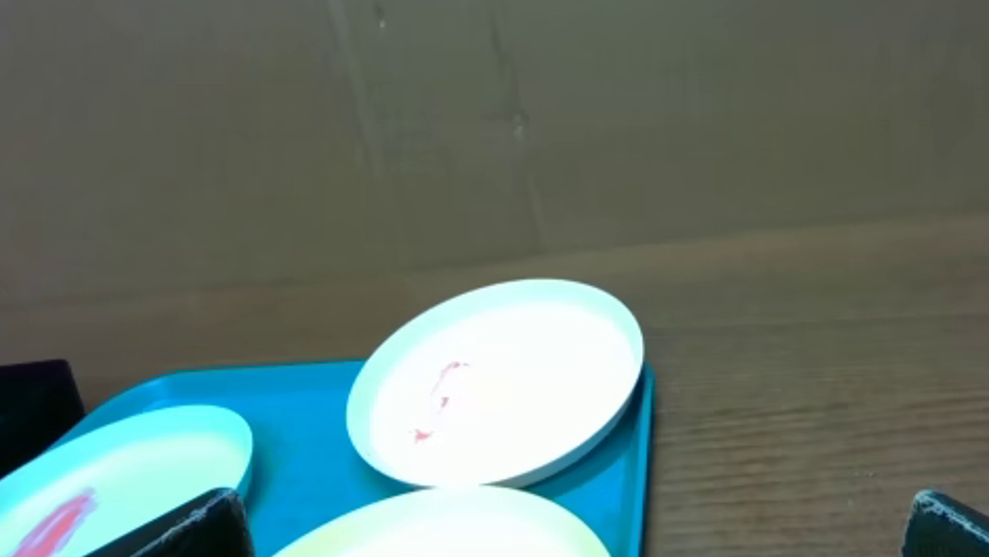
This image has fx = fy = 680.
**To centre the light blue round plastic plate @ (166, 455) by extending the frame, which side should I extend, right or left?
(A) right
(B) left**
B

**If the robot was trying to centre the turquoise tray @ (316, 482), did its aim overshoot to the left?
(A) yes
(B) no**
B

